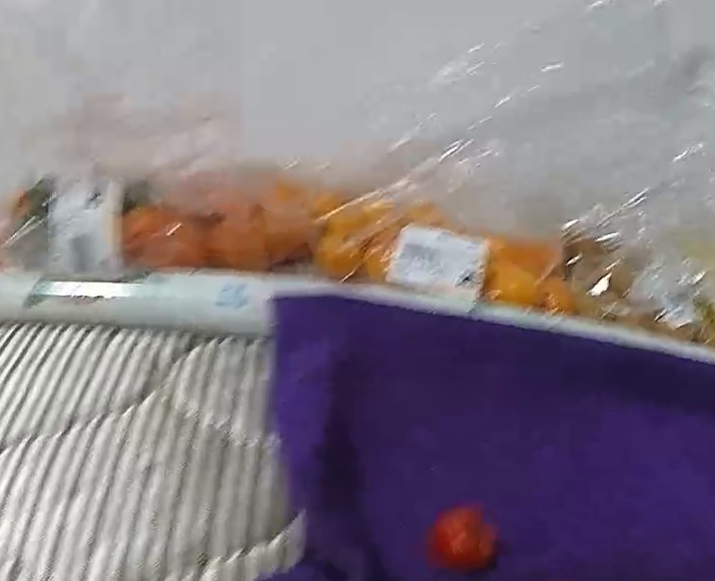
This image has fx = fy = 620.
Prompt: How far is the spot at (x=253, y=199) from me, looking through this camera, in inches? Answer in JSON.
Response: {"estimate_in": 15.5}

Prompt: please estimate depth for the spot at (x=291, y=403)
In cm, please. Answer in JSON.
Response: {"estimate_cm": 23.8}

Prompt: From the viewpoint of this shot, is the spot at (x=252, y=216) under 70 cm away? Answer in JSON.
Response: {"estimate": true}

